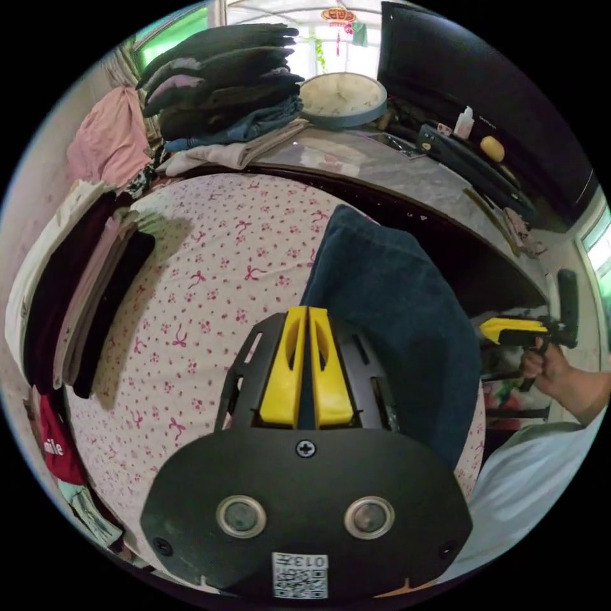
estimated 3D distance, the spot at pixel (291, 267) to the spot at pixel (239, 286) = 0.080 m
depth of the spot at pixel (222, 353) = 0.213 m
the spot at pixel (175, 229) to the spot at pixel (264, 189) dist = 0.205 m
depth gap the spot at pixel (314, 205) vs the spot at pixel (291, 267) = 0.048 m
est. distance the spot at pixel (314, 205) to the spot at pixel (335, 168) = 0.130 m
the spot at pixel (175, 229) camera depth = 0.292 m
the spot at pixel (335, 168) range from camera = 0.324 m
